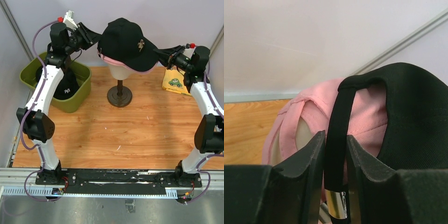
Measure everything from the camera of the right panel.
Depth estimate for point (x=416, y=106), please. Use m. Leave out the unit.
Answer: 0.156
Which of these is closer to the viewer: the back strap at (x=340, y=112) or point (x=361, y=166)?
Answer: point (x=361, y=166)
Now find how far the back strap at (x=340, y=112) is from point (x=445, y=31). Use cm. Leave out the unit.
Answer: 71.4
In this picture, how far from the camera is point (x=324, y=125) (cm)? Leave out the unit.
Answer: 15.9
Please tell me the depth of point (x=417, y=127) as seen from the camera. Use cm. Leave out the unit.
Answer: 14.7
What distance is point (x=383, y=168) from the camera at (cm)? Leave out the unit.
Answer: 7.6
